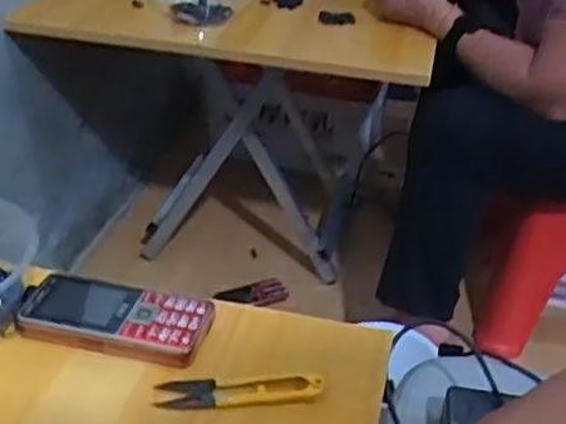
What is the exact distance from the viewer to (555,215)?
1120 millimetres

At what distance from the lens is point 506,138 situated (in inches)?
39.94

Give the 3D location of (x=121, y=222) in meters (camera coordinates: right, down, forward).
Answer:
(-0.343, 0.023, 1.629)

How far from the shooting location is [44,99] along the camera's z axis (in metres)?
1.264

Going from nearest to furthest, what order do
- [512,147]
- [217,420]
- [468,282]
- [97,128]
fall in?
1. [217,420]
2. [512,147]
3. [468,282]
4. [97,128]

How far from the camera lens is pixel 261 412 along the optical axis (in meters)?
0.481

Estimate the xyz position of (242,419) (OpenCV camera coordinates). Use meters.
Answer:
(-0.025, 0.130, 0.477)

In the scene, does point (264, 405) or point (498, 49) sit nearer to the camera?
point (264, 405)

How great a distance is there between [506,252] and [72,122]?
31.12 inches

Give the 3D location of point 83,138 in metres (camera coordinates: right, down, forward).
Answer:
(-0.375, -0.138, 1.445)

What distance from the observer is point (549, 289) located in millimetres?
1233

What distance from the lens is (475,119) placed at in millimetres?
1006

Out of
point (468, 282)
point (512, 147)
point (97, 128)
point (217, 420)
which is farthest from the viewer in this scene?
point (97, 128)

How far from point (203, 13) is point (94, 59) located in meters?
0.267

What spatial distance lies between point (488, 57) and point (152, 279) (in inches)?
32.36

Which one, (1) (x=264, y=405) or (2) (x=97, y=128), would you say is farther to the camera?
(2) (x=97, y=128)

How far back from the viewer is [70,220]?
1432mm

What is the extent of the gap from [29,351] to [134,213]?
1.183 metres

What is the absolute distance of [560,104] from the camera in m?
0.978

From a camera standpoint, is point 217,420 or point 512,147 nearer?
point 217,420

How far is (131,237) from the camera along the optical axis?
160.7cm

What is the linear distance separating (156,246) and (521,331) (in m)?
0.702

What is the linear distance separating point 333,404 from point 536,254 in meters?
0.774
